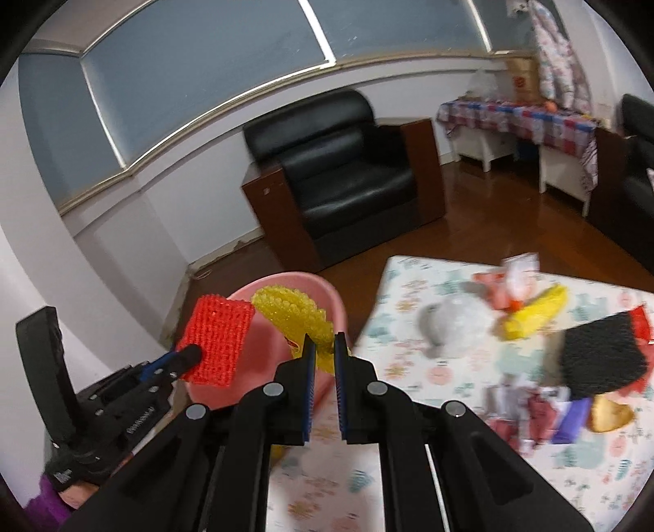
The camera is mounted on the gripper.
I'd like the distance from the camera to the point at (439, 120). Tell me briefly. Around 1.578 meters.
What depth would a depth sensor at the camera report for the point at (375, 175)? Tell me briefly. I'd estimate 1.076 meters.
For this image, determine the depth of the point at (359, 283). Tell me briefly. Around 1.086 meters.
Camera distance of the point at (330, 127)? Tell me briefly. Its depth is about 1.294 meters.
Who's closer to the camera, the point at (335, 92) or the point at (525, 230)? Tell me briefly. The point at (525, 230) is the nearer one.
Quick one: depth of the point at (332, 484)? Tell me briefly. Somewhere near 0.167 meters.
